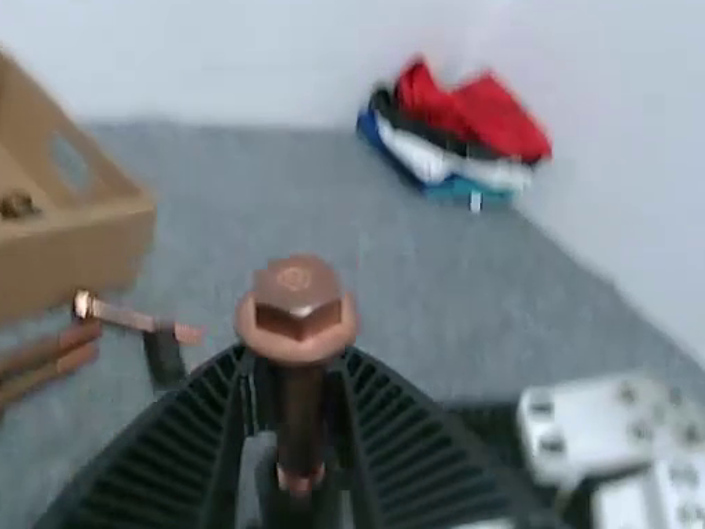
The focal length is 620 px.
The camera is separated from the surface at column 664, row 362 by 23 in.
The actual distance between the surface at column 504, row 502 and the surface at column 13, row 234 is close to 11 in.
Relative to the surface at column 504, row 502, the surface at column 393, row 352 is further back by 14 in.
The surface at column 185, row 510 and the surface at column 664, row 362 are 24 in apart.
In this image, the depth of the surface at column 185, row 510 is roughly 3 in.
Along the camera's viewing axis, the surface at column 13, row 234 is 11 in out.
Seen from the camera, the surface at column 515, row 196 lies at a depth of 30 in.
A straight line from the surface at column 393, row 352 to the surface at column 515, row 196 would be 15 in long.
